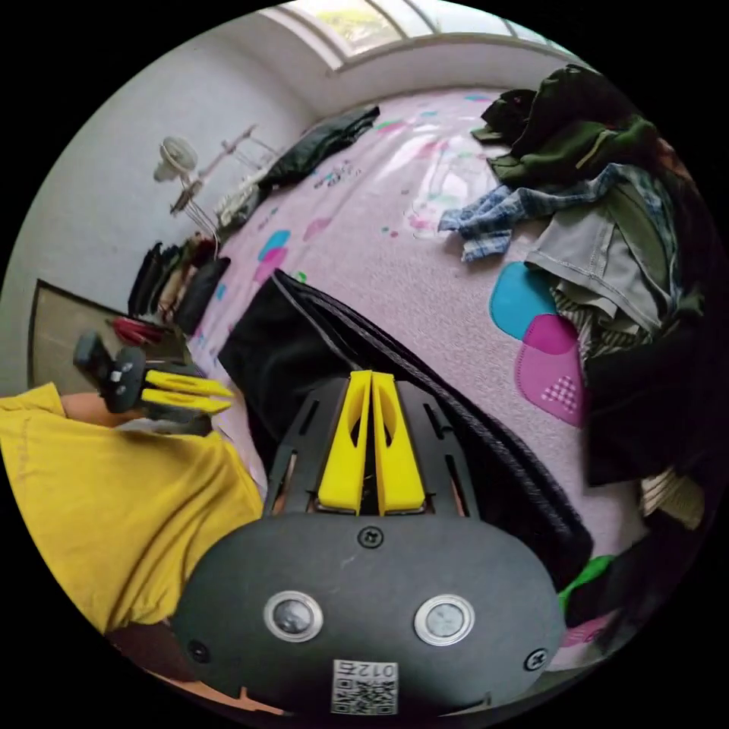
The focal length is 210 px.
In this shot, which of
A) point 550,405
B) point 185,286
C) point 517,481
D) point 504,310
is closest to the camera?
point 517,481

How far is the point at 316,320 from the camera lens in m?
0.327

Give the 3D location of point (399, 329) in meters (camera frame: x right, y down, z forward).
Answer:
(0.053, -0.068, 0.344)

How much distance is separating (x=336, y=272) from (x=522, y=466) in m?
0.473

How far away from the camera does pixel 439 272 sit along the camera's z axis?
13.16 inches

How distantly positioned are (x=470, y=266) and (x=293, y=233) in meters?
0.563

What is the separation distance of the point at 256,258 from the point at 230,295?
17.1 centimetres

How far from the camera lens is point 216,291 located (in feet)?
2.581

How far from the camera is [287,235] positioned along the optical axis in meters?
0.601

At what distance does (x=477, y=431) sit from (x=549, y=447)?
5.10 inches

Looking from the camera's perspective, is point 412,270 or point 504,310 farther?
point 412,270

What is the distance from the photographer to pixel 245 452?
43.9 cm

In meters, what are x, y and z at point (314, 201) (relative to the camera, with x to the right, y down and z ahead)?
(-0.185, -0.594, 0.595)

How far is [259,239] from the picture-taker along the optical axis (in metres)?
0.709

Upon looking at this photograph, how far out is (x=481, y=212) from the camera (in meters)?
0.281

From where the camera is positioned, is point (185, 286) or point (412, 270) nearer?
point (412, 270)

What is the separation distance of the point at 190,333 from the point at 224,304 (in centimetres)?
27.9

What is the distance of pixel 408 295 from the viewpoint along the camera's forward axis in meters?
0.351

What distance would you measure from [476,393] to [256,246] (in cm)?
90.6

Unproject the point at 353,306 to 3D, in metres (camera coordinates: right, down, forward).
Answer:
(-0.026, -0.124, 0.396)

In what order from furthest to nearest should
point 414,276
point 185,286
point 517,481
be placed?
point 185,286 > point 414,276 > point 517,481

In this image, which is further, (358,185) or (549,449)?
(358,185)

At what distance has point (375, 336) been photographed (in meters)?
0.320
